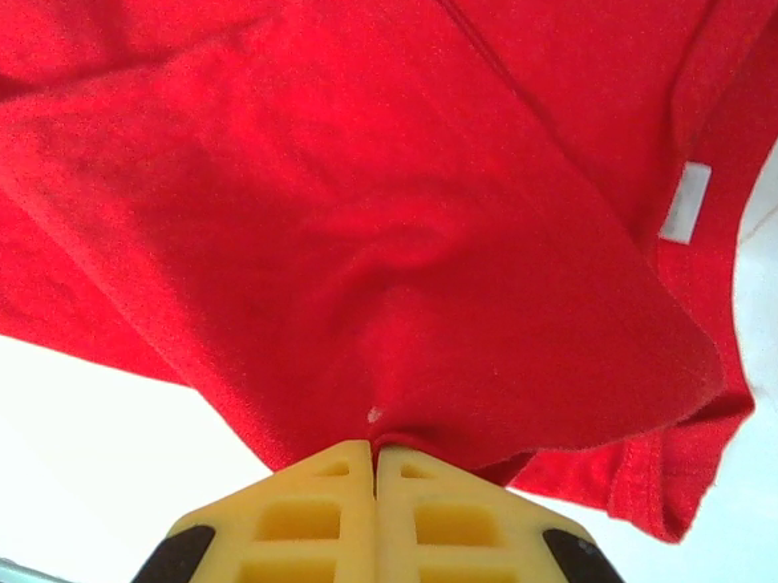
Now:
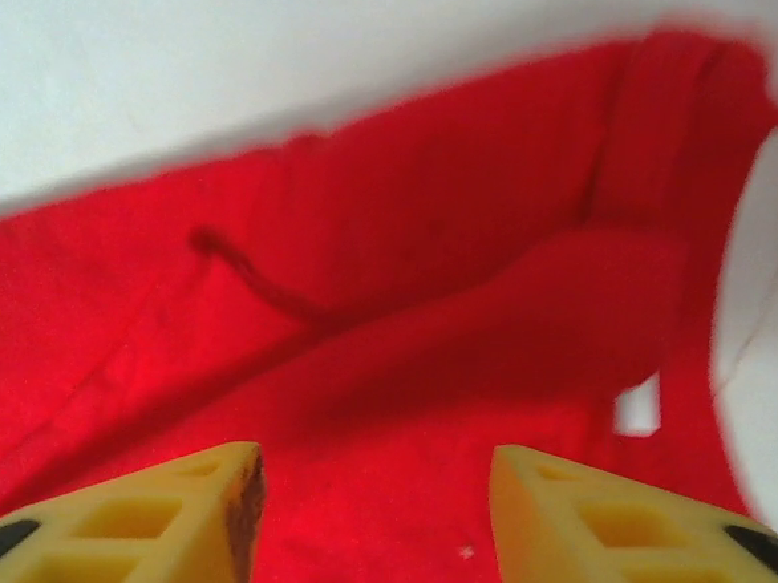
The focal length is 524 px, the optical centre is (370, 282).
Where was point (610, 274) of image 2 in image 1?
[702, 117]
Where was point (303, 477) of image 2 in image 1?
[401, 227]
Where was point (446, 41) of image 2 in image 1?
out of view
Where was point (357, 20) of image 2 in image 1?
out of view
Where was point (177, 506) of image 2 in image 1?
on the gripper
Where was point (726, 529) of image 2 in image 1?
on the gripper
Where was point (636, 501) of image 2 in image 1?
on the gripper
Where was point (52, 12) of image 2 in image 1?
out of view
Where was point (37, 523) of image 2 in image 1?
on the gripper
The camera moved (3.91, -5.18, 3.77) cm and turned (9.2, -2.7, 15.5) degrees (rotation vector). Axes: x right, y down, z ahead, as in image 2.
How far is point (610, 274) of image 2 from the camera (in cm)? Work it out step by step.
Same point in image 1: (702, 117)
Lens distortion: small
Without the rotation = (702, 117) rotated by (-9.2, 2.7, -15.5) degrees = (675, 119)
Parallax in y = 119 - 274 = -155 px
Pixels from centre = 119 - 282 = -163 px
Depth = (focal length * move down - pixels from centre * move ahead) / parallax = (524 * (-5.18) - (-163) * 3.77) / (-155) = (-2714.32 - (-614.51)) / (-155) = -2099.81 / (-155) = 13.5 cm
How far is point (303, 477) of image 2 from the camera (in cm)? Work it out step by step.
Same point in image 1: (401, 227)
Lens distortion: small
Without the rotation = (401, 227) rotated by (-9.2, 2.7, -15.5) degrees = (421, 301)
Parallax in y = 301 - 477 = -176 px
Pixels from centre = 301 - 282 = 19 px
Depth = (focal length * move down - pixels from centre * move ahead) / parallax = (524 * (-5.18) - 19 * 3.77) / (-176) = (-2714.32 - 71.63) / (-176) = -2785.95 / (-176) = 15.8 cm
